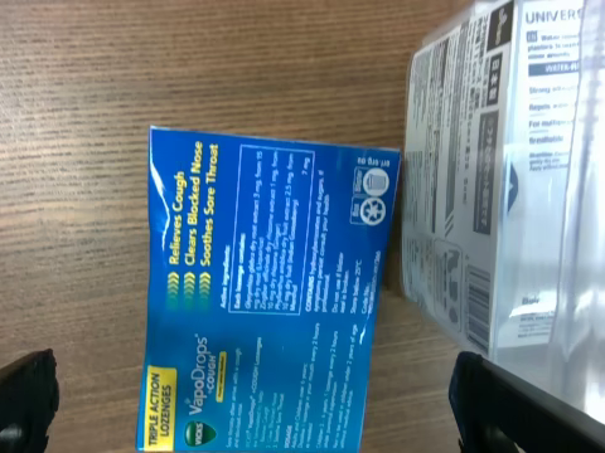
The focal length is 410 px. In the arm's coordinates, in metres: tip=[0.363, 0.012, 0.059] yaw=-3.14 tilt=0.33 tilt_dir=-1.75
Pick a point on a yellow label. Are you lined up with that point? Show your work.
Yellow label: pixel (161, 376)
Where the gripper would land: (247, 314)
Gap right in the image ≈ -0.028 m
Gap up in the image ≈ -0.022 m
Image right, in the arm's axes = (cos(yaw), sin(yaw)) = (cos(-3.14), sin(-3.14)) = (-1.000, -0.002)
Image up, in the arm's axes = (-sin(yaw), cos(yaw)) = (0.002, -1.000)
Move = gap right · image right + gap up · image up = -0.028 · (-1.000, -0.002) + (-0.022) · (0.002, -1.000) = (0.028, 0.022) m
Goal = tip + move = (0.363, 0.012) + (0.028, 0.022) = (0.391, 0.034) m
Distance to move = √(0.028² + 0.022²) = 0.036 m
Lined up (within 0.02 m)? 0.036 ≥ 0.02, so no
